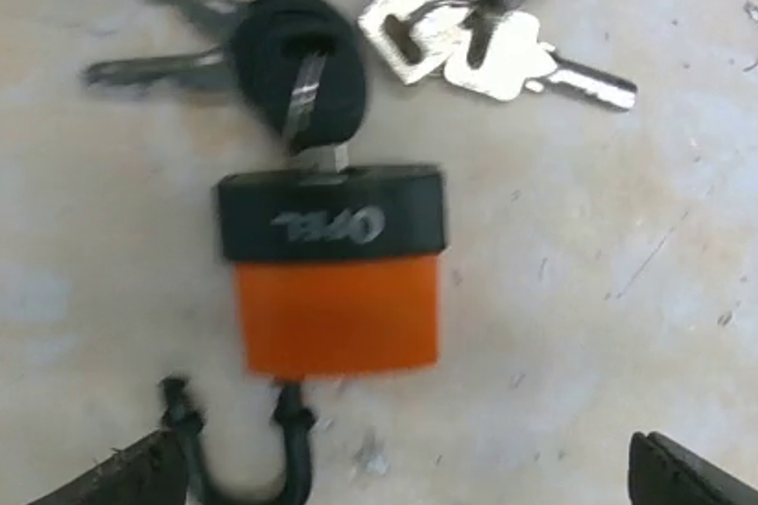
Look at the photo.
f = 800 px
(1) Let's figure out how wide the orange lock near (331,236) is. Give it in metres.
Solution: 0.040m.
